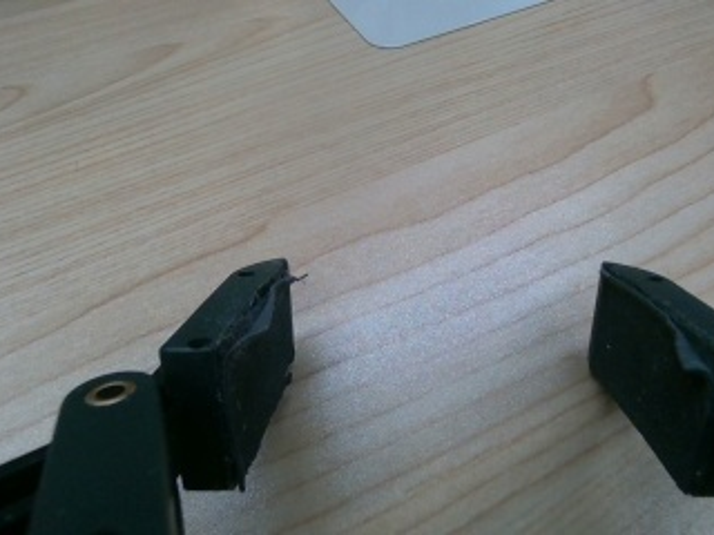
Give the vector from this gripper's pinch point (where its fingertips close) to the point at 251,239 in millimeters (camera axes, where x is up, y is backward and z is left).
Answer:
(14, -14, 46)

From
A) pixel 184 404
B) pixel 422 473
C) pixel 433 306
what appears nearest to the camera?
pixel 184 404

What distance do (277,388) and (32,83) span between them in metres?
0.146

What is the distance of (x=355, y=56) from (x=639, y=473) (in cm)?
14.8

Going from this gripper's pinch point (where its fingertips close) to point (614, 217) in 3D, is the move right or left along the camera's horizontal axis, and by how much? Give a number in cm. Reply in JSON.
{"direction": "right", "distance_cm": 4.8}

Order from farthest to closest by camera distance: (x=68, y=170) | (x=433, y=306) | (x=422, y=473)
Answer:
1. (x=68, y=170)
2. (x=433, y=306)
3. (x=422, y=473)

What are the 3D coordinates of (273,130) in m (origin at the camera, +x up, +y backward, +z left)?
(0.041, -0.148, 0.025)

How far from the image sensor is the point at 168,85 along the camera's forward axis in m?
0.163

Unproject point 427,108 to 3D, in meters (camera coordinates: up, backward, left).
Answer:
(0.050, -0.150, -0.022)

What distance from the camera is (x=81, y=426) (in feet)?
0.197

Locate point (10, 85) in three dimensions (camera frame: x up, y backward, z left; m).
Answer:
(0.060, -0.166, 0.113)

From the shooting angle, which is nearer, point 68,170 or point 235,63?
point 68,170

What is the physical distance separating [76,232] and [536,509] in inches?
4.94

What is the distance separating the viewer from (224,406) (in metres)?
0.066

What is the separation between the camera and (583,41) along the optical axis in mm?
167

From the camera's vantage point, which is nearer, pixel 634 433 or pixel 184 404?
pixel 184 404

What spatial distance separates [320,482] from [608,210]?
0.097 metres

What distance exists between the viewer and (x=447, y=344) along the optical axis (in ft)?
0.344

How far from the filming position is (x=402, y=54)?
16.7cm

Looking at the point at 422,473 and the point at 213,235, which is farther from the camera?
the point at 213,235

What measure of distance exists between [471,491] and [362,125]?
105 mm

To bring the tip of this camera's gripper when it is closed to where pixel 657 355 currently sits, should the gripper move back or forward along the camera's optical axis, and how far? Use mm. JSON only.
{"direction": "back", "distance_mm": 42}

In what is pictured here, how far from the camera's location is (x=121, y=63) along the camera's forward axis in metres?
0.171

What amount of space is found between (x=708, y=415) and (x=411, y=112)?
117 millimetres

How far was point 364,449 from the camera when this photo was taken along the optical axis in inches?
3.71

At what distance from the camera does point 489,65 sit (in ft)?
0.528

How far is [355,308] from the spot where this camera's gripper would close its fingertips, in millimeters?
20
